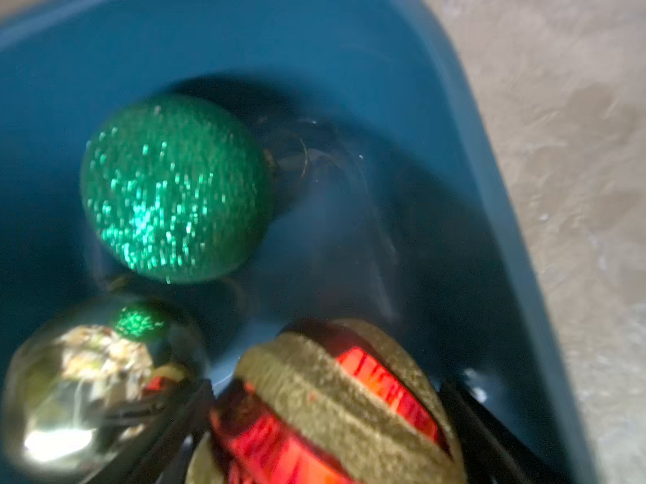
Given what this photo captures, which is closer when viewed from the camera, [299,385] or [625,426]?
[299,385]

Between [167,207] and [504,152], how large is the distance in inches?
4.99

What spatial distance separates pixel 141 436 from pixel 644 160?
18.3 cm

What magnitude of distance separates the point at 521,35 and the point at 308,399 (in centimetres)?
14.4

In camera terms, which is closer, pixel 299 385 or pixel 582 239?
pixel 299 385

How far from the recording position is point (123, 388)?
0.278ft

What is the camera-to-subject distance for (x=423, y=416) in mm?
65

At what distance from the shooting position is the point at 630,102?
3.92 inches

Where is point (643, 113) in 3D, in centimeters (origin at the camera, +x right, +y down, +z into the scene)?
(11.8, -4.4, 9.9)

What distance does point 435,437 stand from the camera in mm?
64

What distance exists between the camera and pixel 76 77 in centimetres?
7.6

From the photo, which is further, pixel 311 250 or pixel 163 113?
pixel 311 250

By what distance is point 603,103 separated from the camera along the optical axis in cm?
10.1

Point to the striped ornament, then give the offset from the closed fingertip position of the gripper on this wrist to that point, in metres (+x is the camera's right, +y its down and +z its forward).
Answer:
(341, 368), offset (0.004, -0.021, -0.027)

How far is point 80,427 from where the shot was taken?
3.12 inches

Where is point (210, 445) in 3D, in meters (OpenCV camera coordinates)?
(-0.027, 0.045, 0.065)

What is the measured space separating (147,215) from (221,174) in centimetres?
2.6

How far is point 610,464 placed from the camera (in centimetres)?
10.6
